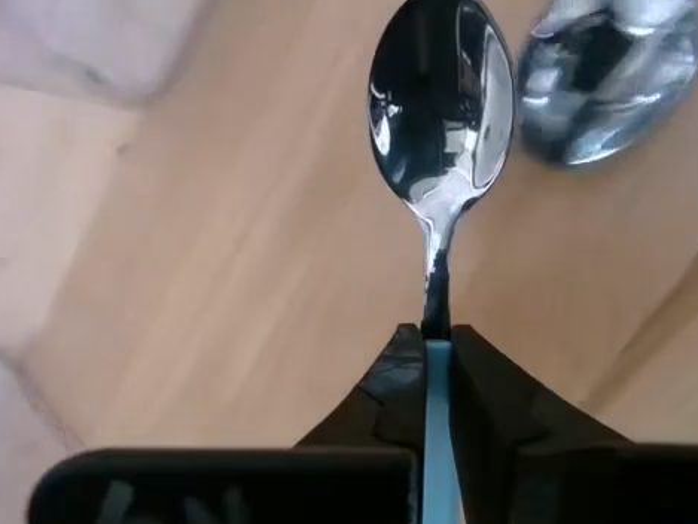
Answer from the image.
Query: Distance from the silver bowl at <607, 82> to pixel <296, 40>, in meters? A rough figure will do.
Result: They're about 0.10 meters apart.
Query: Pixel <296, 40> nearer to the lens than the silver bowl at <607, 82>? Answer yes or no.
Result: no
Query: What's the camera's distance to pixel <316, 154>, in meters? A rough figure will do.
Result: 0.16 meters.
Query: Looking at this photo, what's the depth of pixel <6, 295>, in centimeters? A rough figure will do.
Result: Looks like 22 centimeters.
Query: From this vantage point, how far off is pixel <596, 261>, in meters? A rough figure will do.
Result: 0.13 meters or so.
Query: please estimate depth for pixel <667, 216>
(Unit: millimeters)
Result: I'd estimate 121 millimeters.
